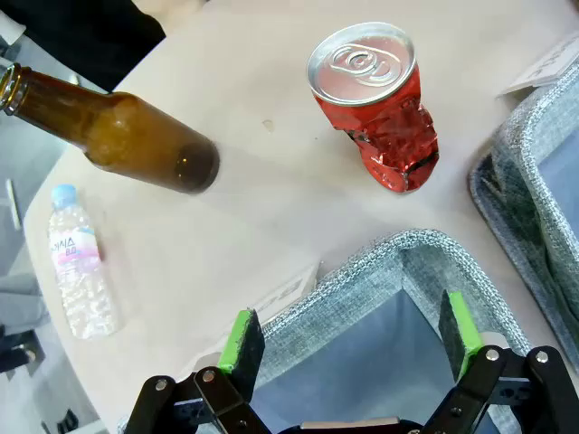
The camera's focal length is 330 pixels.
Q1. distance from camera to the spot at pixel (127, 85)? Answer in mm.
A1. 333 mm, roughly.

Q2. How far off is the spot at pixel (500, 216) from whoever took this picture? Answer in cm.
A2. About 20.8 cm from the camera.

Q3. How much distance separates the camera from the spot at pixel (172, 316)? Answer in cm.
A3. 28.1 cm or so.

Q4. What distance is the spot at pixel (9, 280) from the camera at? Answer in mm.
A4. Somewhere near 1287 mm.

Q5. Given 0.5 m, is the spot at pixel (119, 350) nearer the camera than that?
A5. Yep

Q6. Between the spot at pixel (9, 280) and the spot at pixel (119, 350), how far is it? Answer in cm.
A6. Looks like 167.4 cm.

